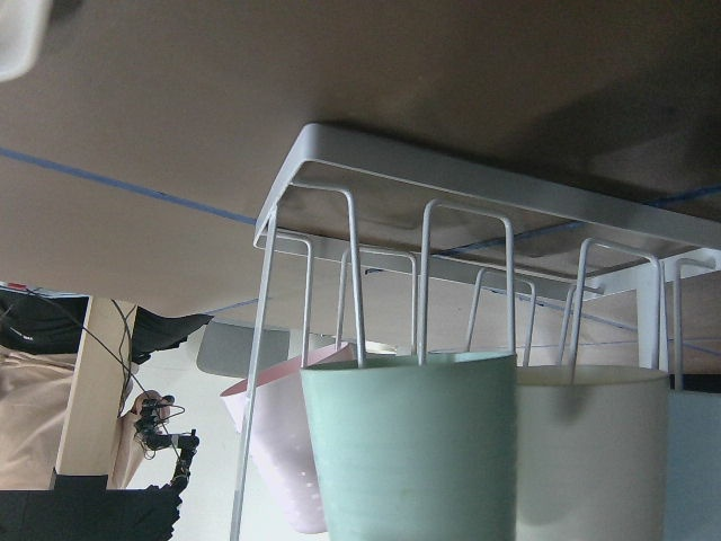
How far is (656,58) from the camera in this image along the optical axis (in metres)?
0.142

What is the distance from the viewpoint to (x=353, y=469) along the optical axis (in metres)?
0.155

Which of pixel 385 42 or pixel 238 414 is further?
pixel 238 414

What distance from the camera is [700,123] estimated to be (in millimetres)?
170

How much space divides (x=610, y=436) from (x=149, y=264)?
14.33 inches

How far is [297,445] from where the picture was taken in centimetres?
25.7

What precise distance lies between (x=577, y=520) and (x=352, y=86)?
168 millimetres

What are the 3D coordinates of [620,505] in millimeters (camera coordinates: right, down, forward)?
(91, 81, 183)

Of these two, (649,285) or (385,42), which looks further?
(649,285)

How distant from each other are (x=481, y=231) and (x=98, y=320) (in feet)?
3.732

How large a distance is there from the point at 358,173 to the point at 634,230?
4.86 inches

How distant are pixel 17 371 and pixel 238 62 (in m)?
1.628

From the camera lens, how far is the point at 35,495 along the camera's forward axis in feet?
3.475

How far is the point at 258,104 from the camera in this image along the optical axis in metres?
0.181

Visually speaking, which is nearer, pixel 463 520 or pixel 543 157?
pixel 463 520

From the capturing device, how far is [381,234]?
1.019 feet

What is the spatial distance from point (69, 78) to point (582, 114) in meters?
0.170

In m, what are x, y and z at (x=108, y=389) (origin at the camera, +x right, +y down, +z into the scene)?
(-0.570, 0.262, 1.182)

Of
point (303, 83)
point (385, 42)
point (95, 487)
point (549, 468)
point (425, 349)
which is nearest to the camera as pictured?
point (385, 42)

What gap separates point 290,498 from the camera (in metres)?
0.266

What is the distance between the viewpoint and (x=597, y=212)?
8.83 inches

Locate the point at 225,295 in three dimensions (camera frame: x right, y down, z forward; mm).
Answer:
(-140, 23, 543)

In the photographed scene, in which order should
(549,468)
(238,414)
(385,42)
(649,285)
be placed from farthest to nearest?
(649,285) > (238,414) > (549,468) > (385,42)
